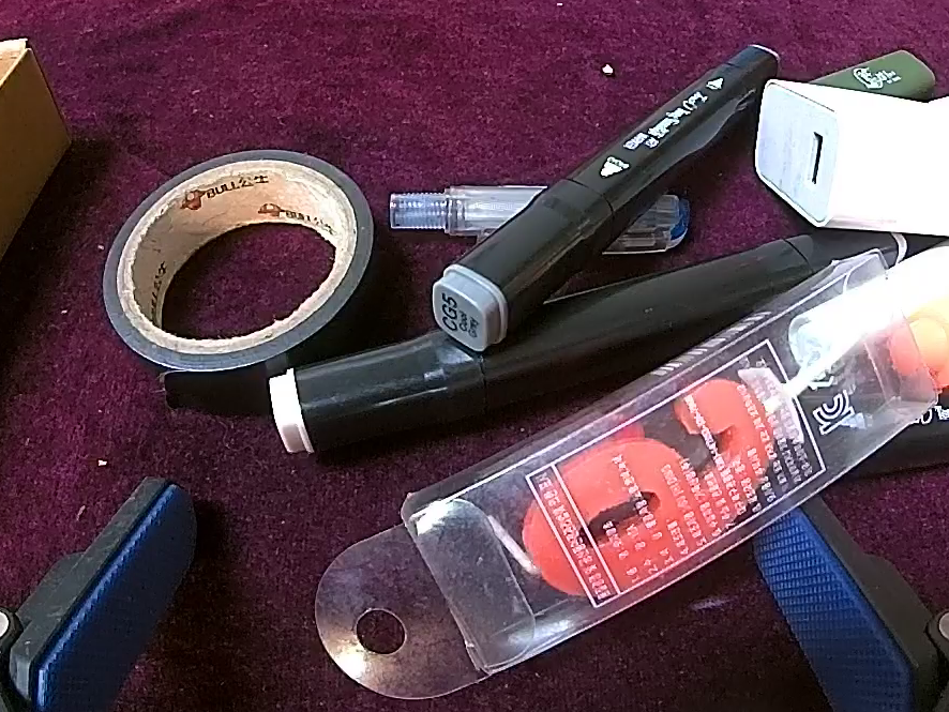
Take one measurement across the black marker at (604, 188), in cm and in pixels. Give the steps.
True size: about 1.4 cm
Opposite edges: (582, 163), (632, 219)
Size in the image = sqrt((632 - 582)^2 + (219 - 163)^2) = 75 px
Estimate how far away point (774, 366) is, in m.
0.095
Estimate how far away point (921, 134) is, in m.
0.120
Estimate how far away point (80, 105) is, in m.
0.183
